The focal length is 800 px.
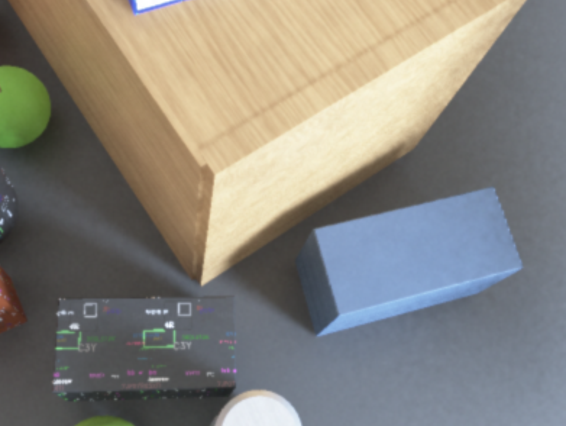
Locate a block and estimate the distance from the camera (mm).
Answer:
(406,260), 563 mm

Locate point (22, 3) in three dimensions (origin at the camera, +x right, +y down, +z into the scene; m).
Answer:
(-0.203, -0.163, 0.620)

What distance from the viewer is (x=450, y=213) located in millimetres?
577

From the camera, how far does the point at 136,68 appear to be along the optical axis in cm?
39.6

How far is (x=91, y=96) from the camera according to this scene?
1.863 ft

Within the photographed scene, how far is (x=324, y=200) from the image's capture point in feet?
2.119

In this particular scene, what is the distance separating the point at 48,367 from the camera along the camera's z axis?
60.8 cm

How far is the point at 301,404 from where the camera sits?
0.622 meters

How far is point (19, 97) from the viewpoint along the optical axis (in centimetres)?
60.5

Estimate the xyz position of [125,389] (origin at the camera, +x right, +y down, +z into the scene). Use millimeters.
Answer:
(-102, 113, 529)

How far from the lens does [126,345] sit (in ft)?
1.762

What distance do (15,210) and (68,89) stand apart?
0.361 ft

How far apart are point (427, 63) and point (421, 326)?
10.56 inches
